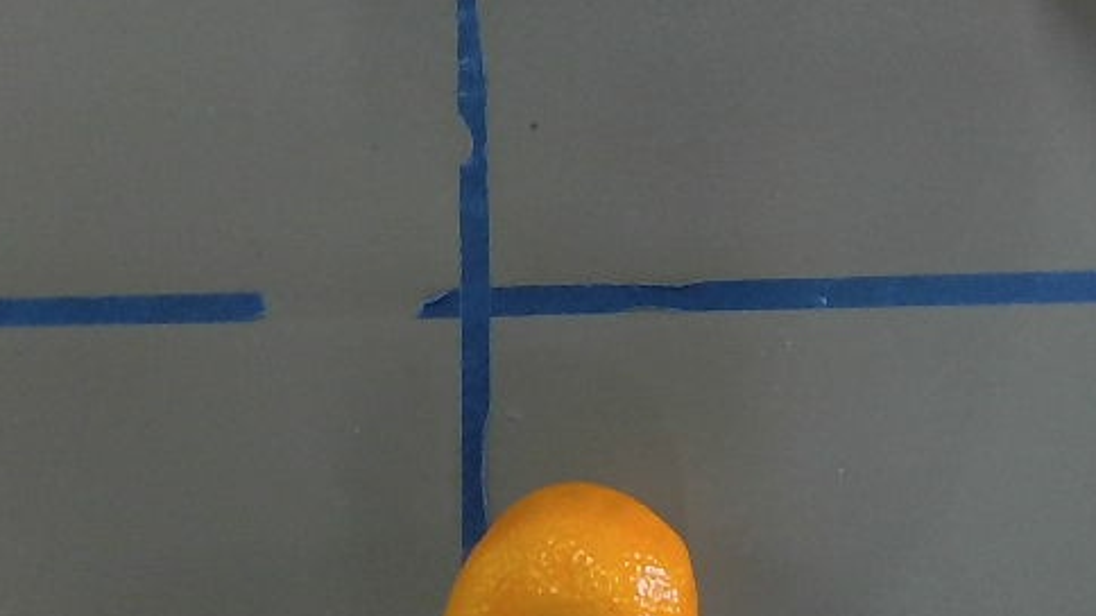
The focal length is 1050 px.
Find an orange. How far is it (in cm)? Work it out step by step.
Location: (574, 601)
Endpoints: (451, 593), (696, 593)
Apparent size = 696 − 451 = 245 px
True size ≈ 7.0 cm
Depth = focal length × true size ÷ apparent size = 1050 × 7.0 ÷ 245 = 30.0 cm
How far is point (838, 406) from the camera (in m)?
0.34
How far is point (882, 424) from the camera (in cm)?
33.4
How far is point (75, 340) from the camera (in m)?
0.36
